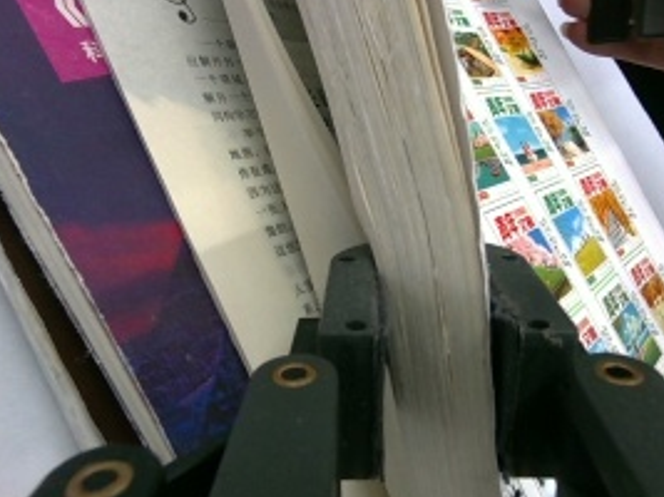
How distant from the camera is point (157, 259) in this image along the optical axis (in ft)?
0.36

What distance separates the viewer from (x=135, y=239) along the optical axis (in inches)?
4.23

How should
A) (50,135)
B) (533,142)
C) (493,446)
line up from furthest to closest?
(533,142), (50,135), (493,446)

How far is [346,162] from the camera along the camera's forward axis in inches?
3.90

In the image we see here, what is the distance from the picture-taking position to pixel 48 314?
106mm

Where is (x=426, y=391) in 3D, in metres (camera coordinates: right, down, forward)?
(0.016, 0.024, 0.090)

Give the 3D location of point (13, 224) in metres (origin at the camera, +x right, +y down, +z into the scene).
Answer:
(-0.060, -0.004, 0.108)

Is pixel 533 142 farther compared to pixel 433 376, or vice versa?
pixel 533 142

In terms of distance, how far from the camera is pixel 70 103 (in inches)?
4.34

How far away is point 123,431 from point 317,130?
0.07 metres

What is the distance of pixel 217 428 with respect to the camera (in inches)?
4.04

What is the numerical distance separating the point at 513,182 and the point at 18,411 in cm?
15.1

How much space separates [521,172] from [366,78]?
10.7cm

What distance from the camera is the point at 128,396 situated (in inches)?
3.88

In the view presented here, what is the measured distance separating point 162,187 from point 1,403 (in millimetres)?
51

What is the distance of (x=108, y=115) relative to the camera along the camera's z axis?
0.11 meters

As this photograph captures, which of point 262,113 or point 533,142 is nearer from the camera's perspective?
point 262,113

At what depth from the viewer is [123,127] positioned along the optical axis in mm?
115

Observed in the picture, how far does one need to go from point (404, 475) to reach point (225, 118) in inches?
3.16

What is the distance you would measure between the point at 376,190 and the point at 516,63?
0.15 m

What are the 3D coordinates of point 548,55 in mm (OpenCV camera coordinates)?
(96, -85, 231)

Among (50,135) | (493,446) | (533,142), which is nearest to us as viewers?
(493,446)
